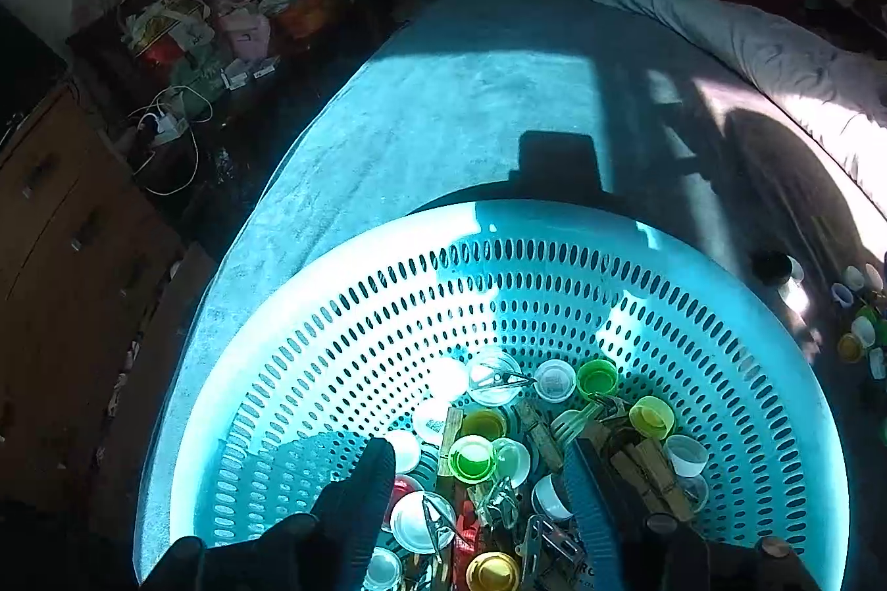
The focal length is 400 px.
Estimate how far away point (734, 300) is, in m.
0.194
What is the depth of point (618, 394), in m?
0.273
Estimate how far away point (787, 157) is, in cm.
41.1
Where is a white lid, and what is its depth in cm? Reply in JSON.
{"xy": [406, 446], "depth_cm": 26.3}
